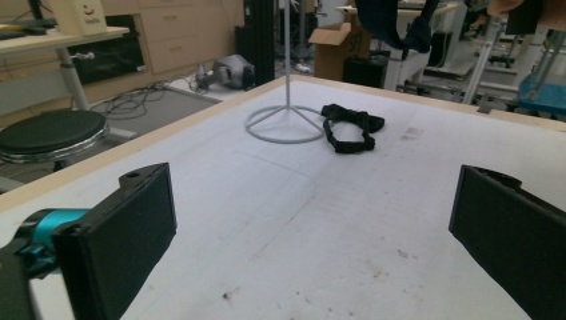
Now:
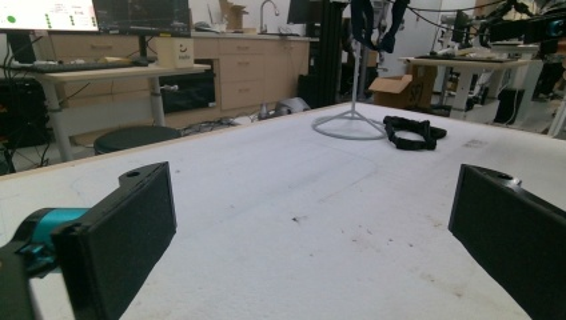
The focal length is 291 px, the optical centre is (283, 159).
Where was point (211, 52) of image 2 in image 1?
[129, 6]
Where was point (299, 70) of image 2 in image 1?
[235, 20]
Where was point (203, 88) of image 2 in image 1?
[127, 50]
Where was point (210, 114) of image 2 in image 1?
[140, 79]
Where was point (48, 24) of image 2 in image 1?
out of view
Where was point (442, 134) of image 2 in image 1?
[380, 124]
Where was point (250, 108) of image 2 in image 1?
[186, 69]
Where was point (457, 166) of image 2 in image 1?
[396, 172]
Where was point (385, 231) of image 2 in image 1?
[324, 295]
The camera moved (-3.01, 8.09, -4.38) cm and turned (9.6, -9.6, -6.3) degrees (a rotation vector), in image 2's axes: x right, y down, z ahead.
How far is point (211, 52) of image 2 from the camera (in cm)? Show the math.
Match in image 1: (129, 6)
Lens distortion: small
Without the rotation = (129, 6) rotated by (-9.6, 9.6, 6.3) degrees = (207, 60)
Disparity in y = 60 - 52 = 8 px, too small to triangulate
Estimated depth ~ 270.9 cm
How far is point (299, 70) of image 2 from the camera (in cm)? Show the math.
Match in image 1: (235, 20)
Lens distortion: small
Without the rotation = (235, 20) rotated by (-9.6, 9.6, 6.3) degrees = (297, 75)
Disparity in y = 75 - 70 = 5 px, too small to triangulate
Estimated depth ~ 348.1 cm
